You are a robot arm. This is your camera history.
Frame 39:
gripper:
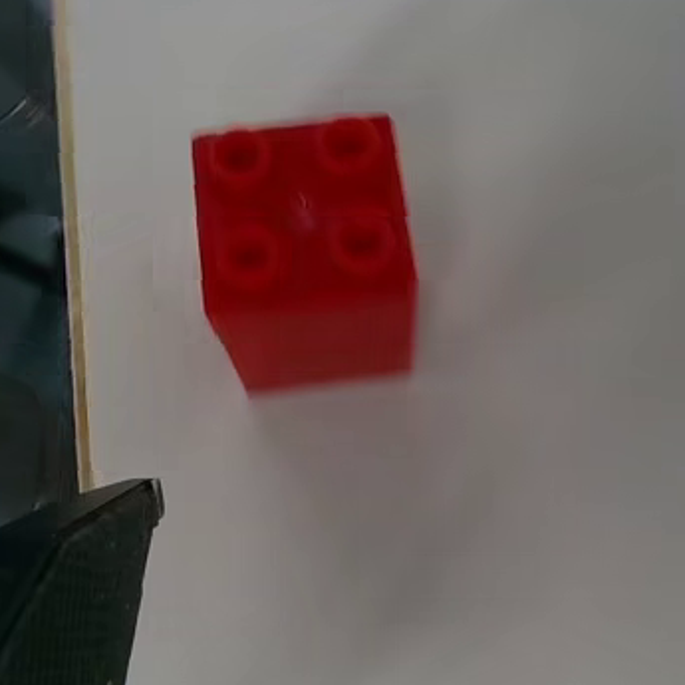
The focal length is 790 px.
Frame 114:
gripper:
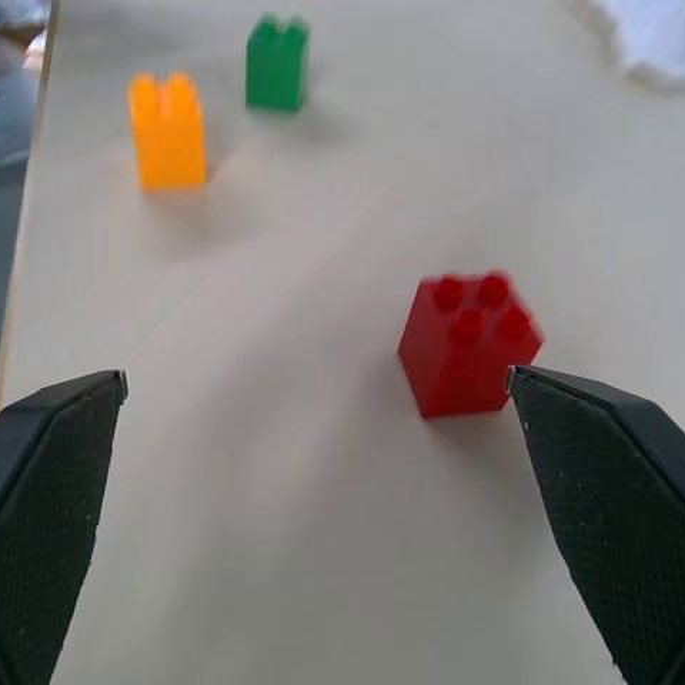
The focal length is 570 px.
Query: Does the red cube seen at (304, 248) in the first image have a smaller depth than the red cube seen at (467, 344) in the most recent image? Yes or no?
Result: yes
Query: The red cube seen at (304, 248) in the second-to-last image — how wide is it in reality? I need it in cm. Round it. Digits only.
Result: 3
